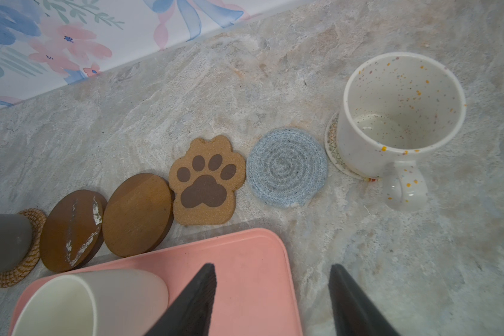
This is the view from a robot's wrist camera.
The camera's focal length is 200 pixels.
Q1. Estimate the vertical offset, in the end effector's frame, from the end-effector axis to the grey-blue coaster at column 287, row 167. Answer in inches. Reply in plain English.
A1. For the arm to point straight at the grey-blue coaster at column 287, row 167, its up/down shift in the gripper frame is 1.6 inches down.

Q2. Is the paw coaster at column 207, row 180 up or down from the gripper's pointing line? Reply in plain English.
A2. To aim directly at the paw coaster at column 207, row 180, the end effector must shift, in its own frame, down.

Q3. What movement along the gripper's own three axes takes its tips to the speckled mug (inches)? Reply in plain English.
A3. Head 6.1 inches to the right, 0.9 inches up and 6.6 inches forward.

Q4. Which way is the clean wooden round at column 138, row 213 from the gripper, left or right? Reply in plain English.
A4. Left, as far as I can tell.

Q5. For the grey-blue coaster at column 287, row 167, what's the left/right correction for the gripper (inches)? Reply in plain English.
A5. About 0.9 inches to the right.

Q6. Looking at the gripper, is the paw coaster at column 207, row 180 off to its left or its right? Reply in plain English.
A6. My answer: left.

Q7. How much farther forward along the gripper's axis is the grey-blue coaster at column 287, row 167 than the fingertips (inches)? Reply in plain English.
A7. 6.7 inches from the fingertips.

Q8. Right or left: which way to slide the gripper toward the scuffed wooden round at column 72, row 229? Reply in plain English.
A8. left

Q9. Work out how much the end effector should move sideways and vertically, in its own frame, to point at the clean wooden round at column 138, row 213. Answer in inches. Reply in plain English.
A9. To line the gripper up with the clean wooden round at column 138, row 213 in its own frame, it should move 7.2 inches to the left and 4.0 inches down.

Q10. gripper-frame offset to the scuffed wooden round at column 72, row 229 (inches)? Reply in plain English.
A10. In the tool frame, the offset from the fingertips to the scuffed wooden round at column 72, row 229 is 11.4 inches to the left, 5.2 inches down and 6.4 inches forward.

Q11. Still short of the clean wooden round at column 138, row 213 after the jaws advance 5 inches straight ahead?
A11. Yes.

